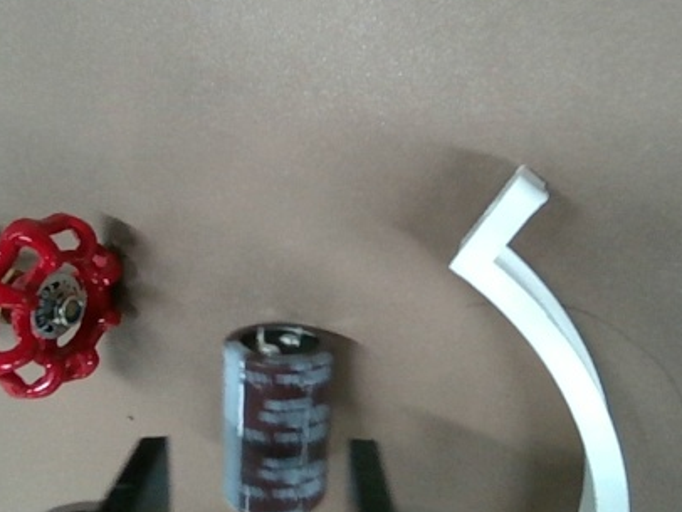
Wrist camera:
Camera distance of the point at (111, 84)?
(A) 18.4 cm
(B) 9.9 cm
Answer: (A) 18.4 cm
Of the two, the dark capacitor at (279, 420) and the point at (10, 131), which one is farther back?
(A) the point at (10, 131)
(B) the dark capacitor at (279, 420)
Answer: (A) the point at (10, 131)
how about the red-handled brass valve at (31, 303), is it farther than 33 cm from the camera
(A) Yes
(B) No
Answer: (B) No
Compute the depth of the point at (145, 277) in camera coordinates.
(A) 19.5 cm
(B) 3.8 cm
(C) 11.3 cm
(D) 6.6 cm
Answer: (A) 19.5 cm
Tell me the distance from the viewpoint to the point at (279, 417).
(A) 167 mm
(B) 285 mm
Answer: (A) 167 mm
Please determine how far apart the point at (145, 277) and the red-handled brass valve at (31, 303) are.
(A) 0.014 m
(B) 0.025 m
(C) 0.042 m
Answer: (C) 0.042 m
